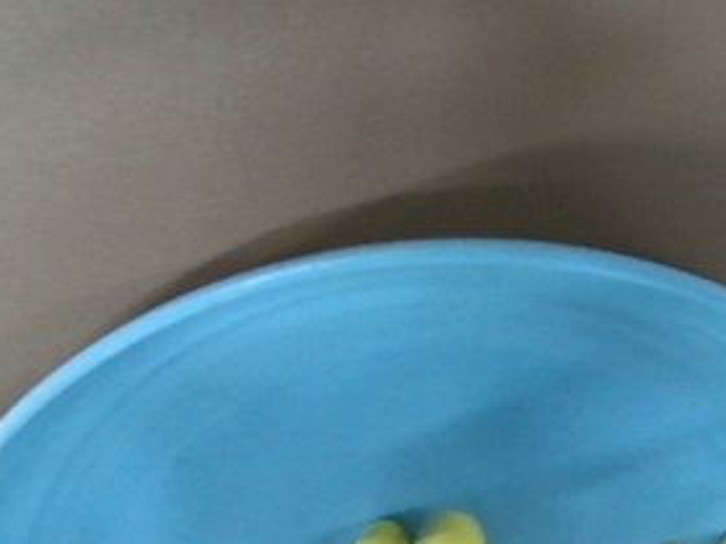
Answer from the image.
[request] what depth is the blue plate at (224, 439) at
Report lengths in centimetres.
[reply] 17 centimeters
[request] Is the point at (478, 441) nearer to the camera than the point at (421, 247), or the other way round?
[reply] the point at (421, 247)
[request] how far away is the blue plate at (224, 439) from the point at (141, 540)
Report lengths in centimetres.
[reply] 3 centimeters
[request] Out of the point at (639, 22) and the point at (79, 527), which one is the farther away?
[reply] the point at (79, 527)
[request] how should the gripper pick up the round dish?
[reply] grip it by the rim and keep it level
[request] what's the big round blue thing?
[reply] it looks like a plate or shallow dish with a raised rim.
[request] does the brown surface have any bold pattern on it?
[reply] no, it looks plain, with just some soft shadows across it.
